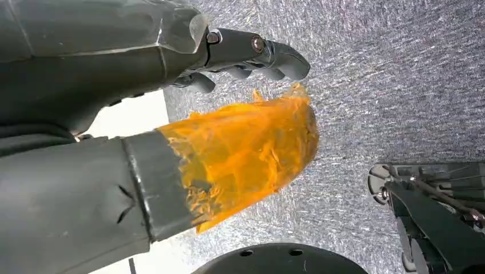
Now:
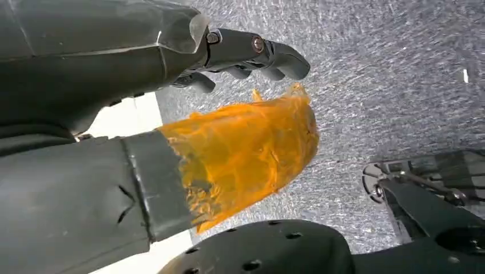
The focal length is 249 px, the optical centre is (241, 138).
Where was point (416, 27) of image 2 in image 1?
[450, 24]
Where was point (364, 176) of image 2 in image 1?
[369, 176]
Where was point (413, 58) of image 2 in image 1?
[441, 59]
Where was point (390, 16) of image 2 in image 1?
[423, 9]
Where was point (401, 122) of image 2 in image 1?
[416, 125]
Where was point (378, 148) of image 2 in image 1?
[389, 149]
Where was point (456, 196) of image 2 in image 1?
[475, 217]
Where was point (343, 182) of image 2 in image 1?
[347, 179]
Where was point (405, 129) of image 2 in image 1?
[420, 133]
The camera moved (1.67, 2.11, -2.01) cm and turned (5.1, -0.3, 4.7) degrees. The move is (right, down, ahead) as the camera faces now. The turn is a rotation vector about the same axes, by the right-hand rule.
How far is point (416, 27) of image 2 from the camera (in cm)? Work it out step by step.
Same point in image 1: (450, 24)
Lens distortion: small
Without the rotation = (450, 24) rotated by (-5.1, 0.3, -4.7) degrees = (435, 33)
Disparity in x = 435 - 416 = 19 px
Pixels from centre = 435 - 241 = 194 px
Depth = (focal length × move right - pixels from centre × move ahead) / disparity = (249 × 1.67 - 194 × (-2.01)) / 19 = (415.83 - (-389.94)) / 19 = 805.77 / 19 = 42.4 cm
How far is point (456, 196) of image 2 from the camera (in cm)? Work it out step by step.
Same point in image 1: (475, 217)
Lens distortion: small
Without the rotation = (475, 217) rotated by (-5.1, 0.3, -4.7) degrees = (491, 222)
Disparity in x = 491 - 456 = 35 px
Pixels from centre = 491 - 241 = 250 px
Depth = (focal length × move right - pixels from centre × move ahead) / disparity = (249 × 1.67 - 250 × (-2.01)) / 35 = (415.83 - (-502.5)) / 35 = 918.33 / 35 = 26.2 cm
